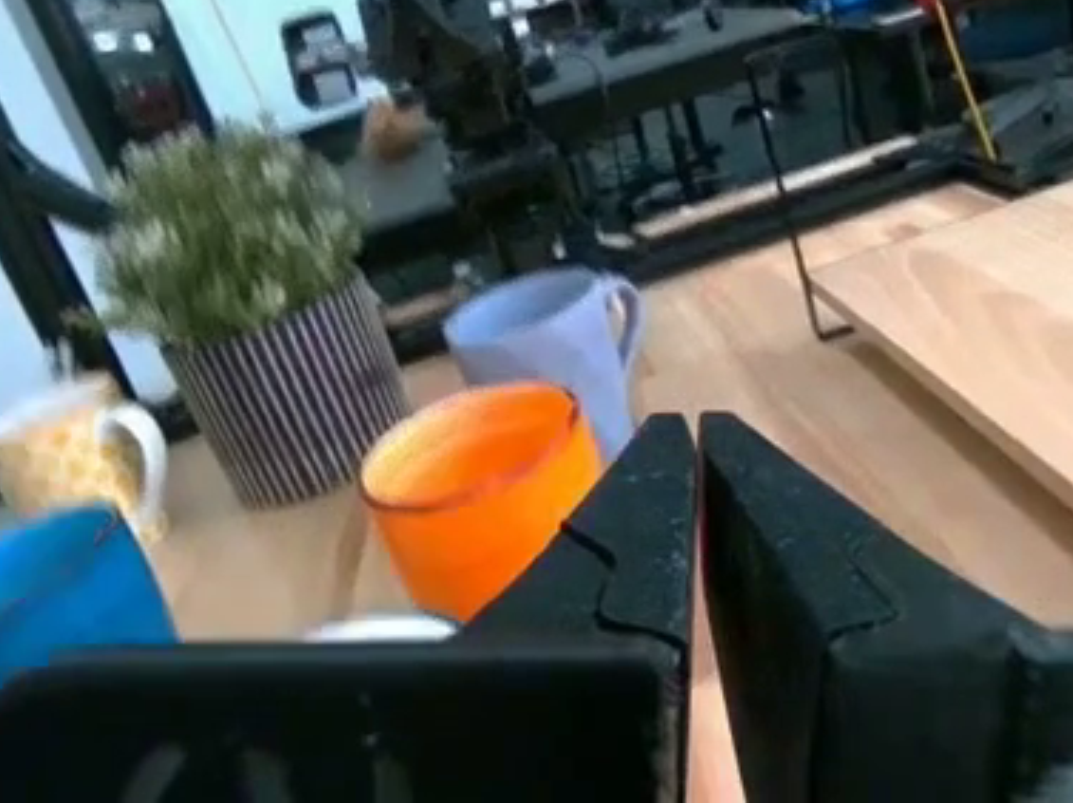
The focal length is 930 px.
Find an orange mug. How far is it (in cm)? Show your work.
Position in the image: (476, 533)
Edge pixels: (389, 546), (589, 432)
Apparent span = √((589 - 389)² + (546 - 432)²) = 230 px
Actual span ≈ 8.0 cm
Distance from the camera = focal length × actual span / apparent span = 930 × 8.0 / 230 = 32.3 cm
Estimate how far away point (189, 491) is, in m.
0.65
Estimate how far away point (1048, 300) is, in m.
0.44
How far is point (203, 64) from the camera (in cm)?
317.5
